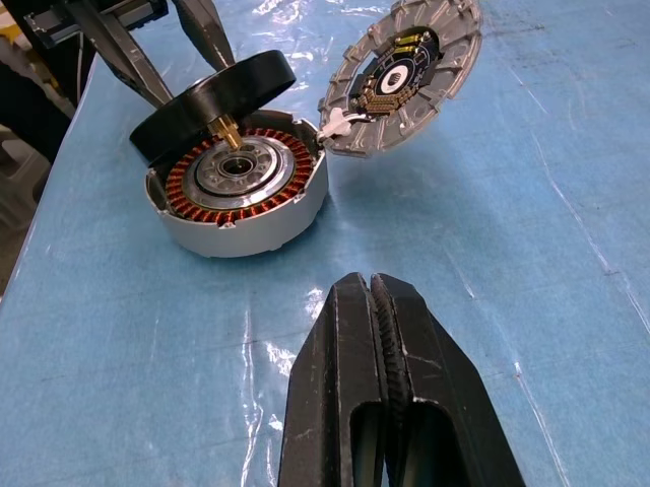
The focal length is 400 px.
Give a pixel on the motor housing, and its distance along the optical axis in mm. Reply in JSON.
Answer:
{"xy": [239, 196], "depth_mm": 195}

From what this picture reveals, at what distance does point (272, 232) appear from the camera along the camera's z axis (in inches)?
7.38

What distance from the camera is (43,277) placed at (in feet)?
0.692

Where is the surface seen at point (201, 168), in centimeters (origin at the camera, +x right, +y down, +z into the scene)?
(-6.2, -3.9, 20.8)

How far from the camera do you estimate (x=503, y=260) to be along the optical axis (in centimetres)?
19.6

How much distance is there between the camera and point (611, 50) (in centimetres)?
30.3

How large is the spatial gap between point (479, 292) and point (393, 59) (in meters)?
0.120

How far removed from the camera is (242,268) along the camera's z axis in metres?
0.204

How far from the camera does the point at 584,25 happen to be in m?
0.328

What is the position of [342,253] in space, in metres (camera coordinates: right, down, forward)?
(0.012, 0.005, 0.206)

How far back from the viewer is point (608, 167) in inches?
9.04

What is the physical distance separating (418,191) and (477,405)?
0.177 m

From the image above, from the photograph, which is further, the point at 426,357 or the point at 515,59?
the point at 515,59

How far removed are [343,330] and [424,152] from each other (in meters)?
0.199

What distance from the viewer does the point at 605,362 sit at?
164 mm

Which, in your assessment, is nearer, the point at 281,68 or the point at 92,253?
the point at 281,68

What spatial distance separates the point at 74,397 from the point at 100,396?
0.037 ft

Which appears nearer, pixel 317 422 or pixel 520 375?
pixel 317 422
